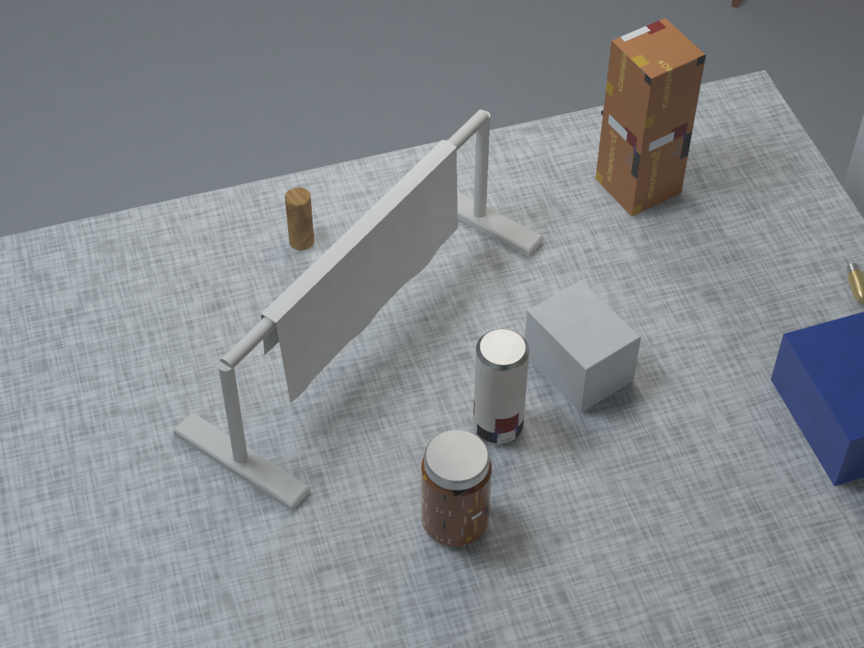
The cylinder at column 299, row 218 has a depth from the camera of 1.8 m.
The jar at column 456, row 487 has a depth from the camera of 1.5 m.
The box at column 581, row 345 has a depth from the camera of 1.7 m.
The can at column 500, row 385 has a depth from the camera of 1.6 m.
